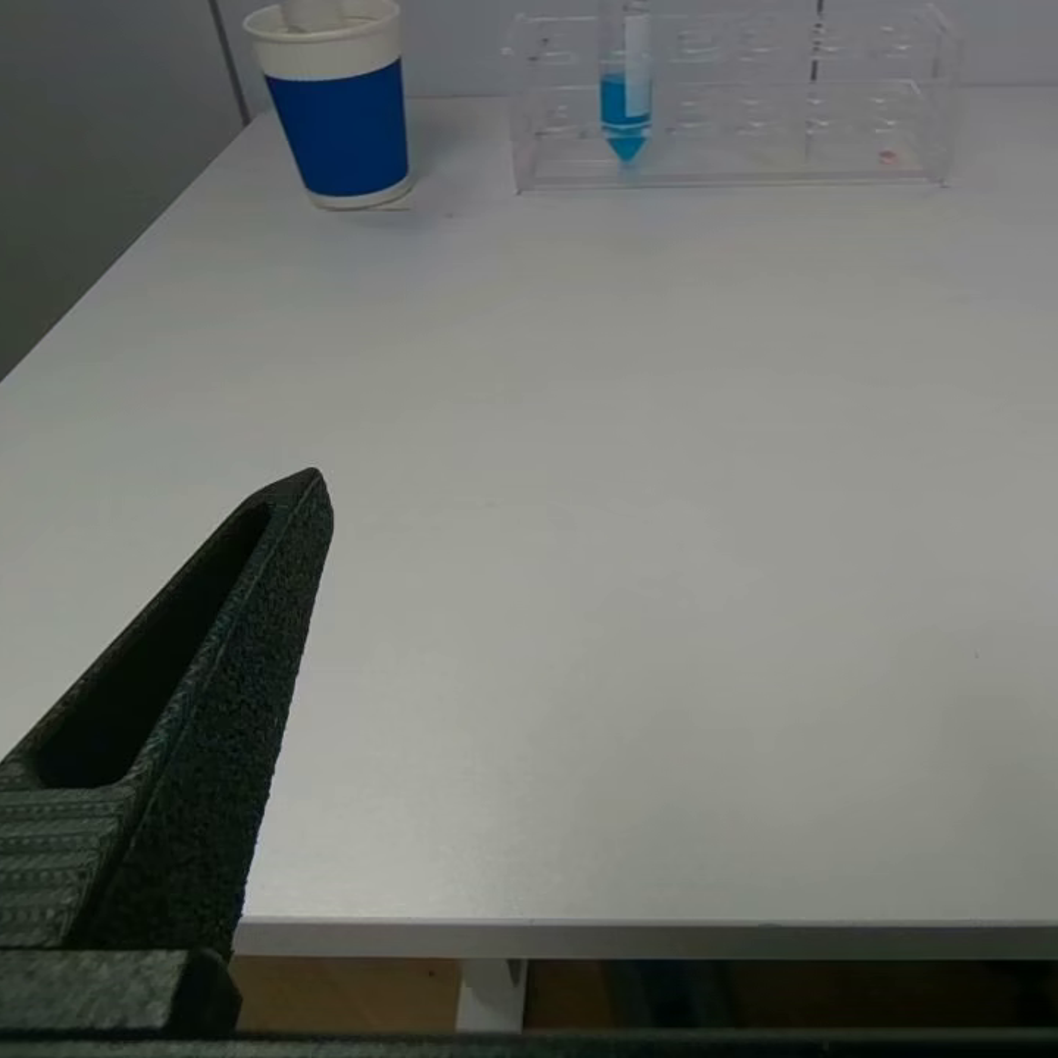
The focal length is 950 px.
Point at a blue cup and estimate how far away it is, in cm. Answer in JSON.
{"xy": [334, 106], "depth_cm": 48.3}
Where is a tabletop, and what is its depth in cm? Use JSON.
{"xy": [654, 588], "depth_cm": 29.1}
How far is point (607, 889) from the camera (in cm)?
21.9
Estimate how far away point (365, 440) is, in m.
0.357
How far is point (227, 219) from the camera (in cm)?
52.2
